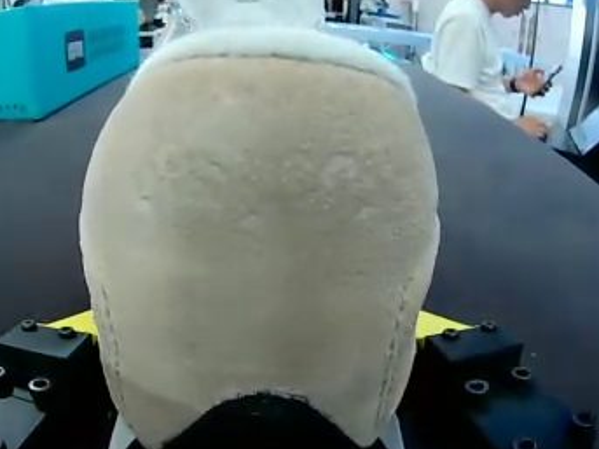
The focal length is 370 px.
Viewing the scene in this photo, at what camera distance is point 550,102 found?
1.636 m

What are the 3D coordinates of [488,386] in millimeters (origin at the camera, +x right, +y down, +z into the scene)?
(42, 37, 69)

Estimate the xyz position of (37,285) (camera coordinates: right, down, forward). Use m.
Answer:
(-0.130, 0.036, 0.151)

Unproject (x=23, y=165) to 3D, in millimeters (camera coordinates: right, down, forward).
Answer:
(-238, -43, 252)

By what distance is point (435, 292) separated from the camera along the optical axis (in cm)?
18.1

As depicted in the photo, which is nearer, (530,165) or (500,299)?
(500,299)

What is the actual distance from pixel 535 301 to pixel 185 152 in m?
0.200

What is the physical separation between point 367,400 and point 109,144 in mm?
69

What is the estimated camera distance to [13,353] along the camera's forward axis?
6.1cm

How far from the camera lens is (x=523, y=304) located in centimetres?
17.3

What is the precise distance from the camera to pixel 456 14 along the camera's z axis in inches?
36.94

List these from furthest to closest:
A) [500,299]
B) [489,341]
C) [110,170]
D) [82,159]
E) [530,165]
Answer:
[530,165] > [82,159] > [500,299] > [489,341] > [110,170]

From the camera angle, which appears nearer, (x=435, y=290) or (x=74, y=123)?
(x=435, y=290)

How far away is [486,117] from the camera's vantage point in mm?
488

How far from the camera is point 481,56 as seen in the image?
973mm

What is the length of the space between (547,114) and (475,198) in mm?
1804

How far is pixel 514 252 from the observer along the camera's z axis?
0.699ft

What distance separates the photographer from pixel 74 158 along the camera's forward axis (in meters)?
0.274

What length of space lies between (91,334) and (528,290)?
0.209 meters

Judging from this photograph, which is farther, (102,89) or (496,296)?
(102,89)

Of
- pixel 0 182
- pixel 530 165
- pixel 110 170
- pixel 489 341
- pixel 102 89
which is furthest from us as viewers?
pixel 102 89

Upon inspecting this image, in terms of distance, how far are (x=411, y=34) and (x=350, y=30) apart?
15.99 inches

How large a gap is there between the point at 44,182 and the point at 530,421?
12.05 inches
